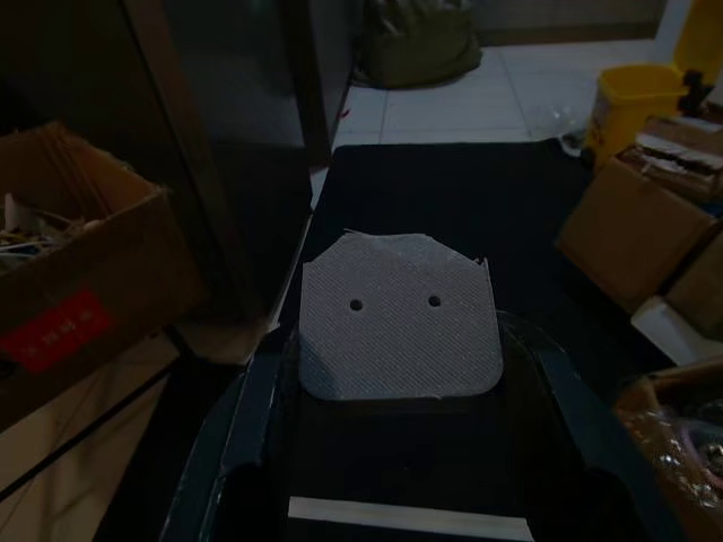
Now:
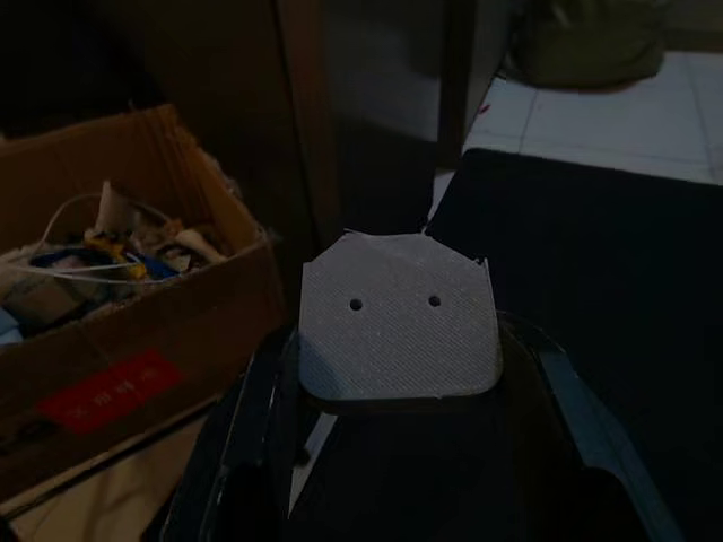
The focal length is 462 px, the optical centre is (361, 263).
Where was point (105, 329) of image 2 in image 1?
[45, 268]
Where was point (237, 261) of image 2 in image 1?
[142, 206]
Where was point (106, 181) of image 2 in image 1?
[8, 193]
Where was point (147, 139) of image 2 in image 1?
[41, 154]
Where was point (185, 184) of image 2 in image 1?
[83, 191]
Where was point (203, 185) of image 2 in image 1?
[101, 184]
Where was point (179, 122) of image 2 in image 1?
[69, 133]
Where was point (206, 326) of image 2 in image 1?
[125, 267]
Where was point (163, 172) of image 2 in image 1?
[61, 182]
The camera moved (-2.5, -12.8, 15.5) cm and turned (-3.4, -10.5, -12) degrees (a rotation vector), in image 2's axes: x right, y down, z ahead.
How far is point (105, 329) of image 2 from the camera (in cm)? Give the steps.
Match in image 1: (45, 268)
Lens distortion: small
With the camera's turn undone = (45, 268) rotated by (3.4, 10.5, 12) degrees = (163, 190)
Disparity in y = 190 − 329 = -139 px
Pixels from centre = 190 − 263 = -73 px
Depth = (focal length × move down − pixels from centre × move ahead) / disparity = (462 × (-12.8) − (-73) × 15.5) / (-139) = (-5913.6 − (-1131.5)) / (-139) = -4782.1 / (-139) = 34.4 cm
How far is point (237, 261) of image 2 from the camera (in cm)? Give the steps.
Match in image 1: (142, 206)
Lens distortion: small
With the camera's turn undone = (142, 206) rotated by (3.4, 10.5, 12) degrees = (254, 149)
Disparity in y = 149 − 261 = -112 px
Pixels from centre = 149 − 263 = -114 px
Depth = (focal length × move down − pixels from centre × move ahead) / disparity = (462 × (-12.8) − (-114) × 15.5) / (-112) = (-5913.6 − (-1767)) / (-112) = -4146.6 / (-112) = 37.0 cm
